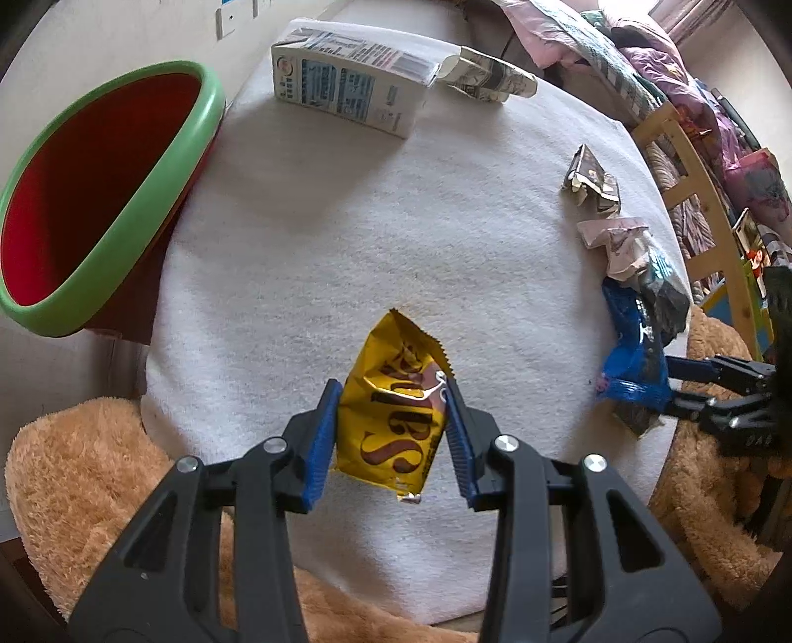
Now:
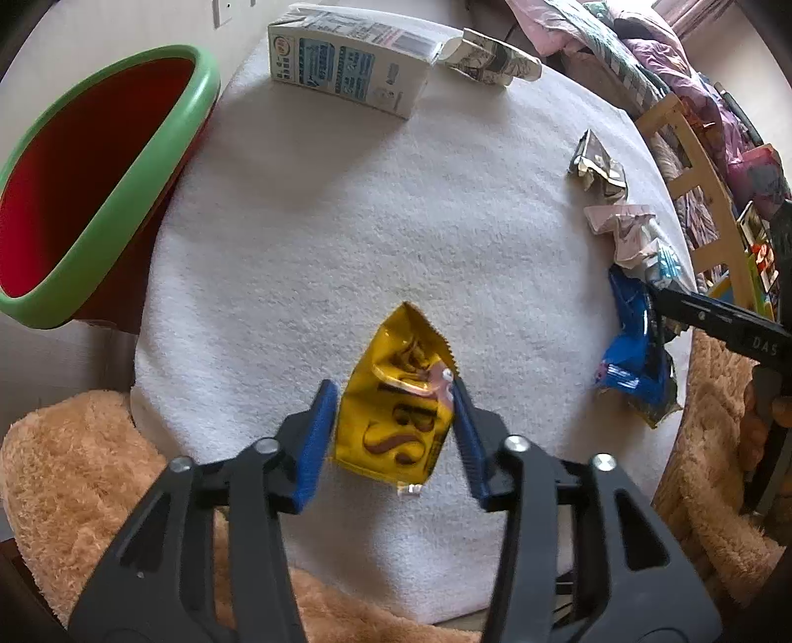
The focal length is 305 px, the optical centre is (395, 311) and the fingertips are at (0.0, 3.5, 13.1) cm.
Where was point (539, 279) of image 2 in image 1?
[532, 293]
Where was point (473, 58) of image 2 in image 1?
[470, 76]
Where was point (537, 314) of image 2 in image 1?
[529, 327]
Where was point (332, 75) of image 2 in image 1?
[334, 95]
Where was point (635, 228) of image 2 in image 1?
[628, 241]
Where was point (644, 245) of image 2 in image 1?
[637, 257]
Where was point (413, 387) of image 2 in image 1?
[407, 397]
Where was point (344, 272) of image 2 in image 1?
[345, 289]
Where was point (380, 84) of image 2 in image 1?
[380, 105]
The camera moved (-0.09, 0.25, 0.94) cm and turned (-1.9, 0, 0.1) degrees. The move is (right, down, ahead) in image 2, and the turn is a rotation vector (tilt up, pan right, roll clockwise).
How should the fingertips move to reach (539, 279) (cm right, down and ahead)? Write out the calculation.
Same point in image 1: (532, 293)
Lens distortion: small
With the camera's turn undone = (532, 293) rotated by (1.9, 0, -0.1) degrees = (532, 283)
Parallax in x = 532 - 539 = -7 px, too small to triangulate
Depth by eye ≈ 17.1 cm
Right of the camera ≈ 8.8 cm
Down from the camera ≈ -2.0 cm
From the fingertips = (right, down, depth) - fingertips = (8.8, -2.0, 17.1) - (0.0, 3.5, 13.1) = (8.8, -5.5, 4.0) cm
Between the fingers? no
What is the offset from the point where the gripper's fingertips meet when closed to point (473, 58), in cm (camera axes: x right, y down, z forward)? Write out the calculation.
Same point in image 1: (470, 76)
Lens distortion: too large to triangulate
Depth by eye ≈ 18.1 cm
Right of the camera ≈ 6.5 cm
Down from the camera ≈ -21.1 cm
From the fingertips = (right, down, depth) - fingertips = (6.5, -21.1, 18.1) - (0.0, 3.5, 13.1) = (6.5, -24.6, 5.0) cm
Between the fingers? no
